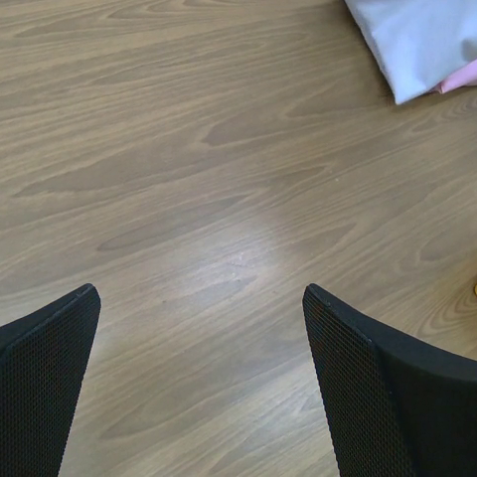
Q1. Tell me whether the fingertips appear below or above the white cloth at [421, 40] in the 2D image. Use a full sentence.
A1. In the 2D image, the fingertips are below the white cloth at [421, 40].

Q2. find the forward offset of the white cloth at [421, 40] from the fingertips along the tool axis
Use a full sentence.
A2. Along the gripper's pointing direction, the white cloth at [421, 40] lies ahead of the fingertips by 36.6 centimetres.

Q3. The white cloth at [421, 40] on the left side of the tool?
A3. no

